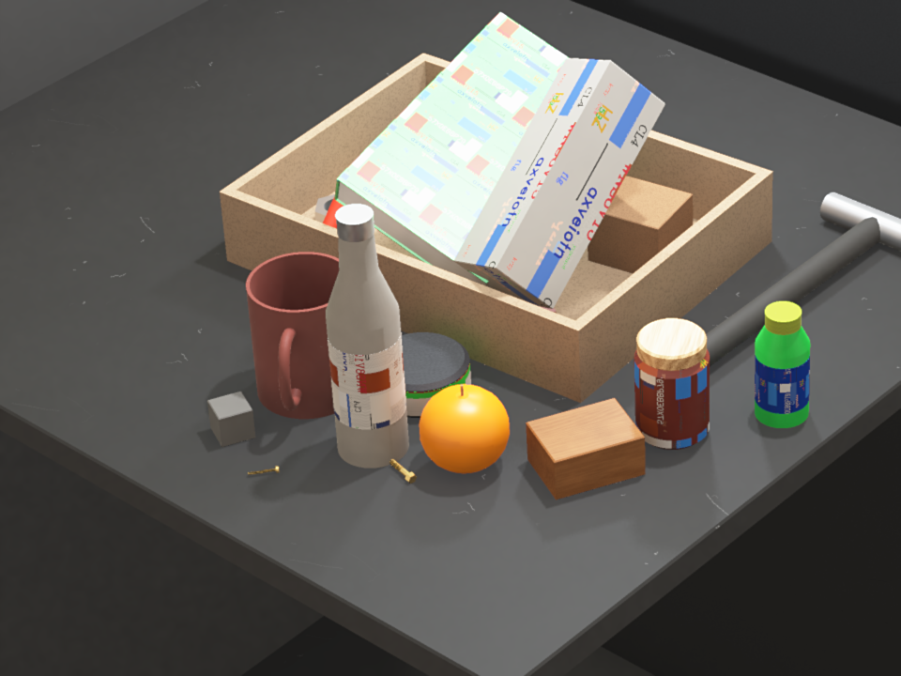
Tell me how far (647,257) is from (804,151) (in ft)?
0.875

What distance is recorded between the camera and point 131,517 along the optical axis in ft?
11.100

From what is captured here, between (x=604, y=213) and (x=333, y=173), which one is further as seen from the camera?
(x=333, y=173)

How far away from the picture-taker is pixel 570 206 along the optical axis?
8.414 feet

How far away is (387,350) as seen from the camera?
2425mm

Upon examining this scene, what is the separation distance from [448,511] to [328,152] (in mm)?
504

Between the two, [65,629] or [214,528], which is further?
[65,629]

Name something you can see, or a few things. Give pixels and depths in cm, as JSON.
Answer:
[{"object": "bottle", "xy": [782, 368], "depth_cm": 246.6}, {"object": "jar", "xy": [672, 384], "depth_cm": 243.9}]

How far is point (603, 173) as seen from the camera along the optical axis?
8.459 ft

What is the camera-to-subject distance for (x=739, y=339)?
2.585 meters

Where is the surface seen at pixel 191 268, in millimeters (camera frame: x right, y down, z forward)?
(-237, -64, 2748)

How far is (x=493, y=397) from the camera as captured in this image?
245.6 centimetres

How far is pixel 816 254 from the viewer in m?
2.670

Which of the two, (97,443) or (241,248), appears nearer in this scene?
(97,443)

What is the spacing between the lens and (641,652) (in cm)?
360.6

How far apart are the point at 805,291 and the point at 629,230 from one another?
166mm

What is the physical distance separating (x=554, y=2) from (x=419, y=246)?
586mm

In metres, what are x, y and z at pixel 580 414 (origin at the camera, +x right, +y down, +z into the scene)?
(0.107, 0.063, 2.464)
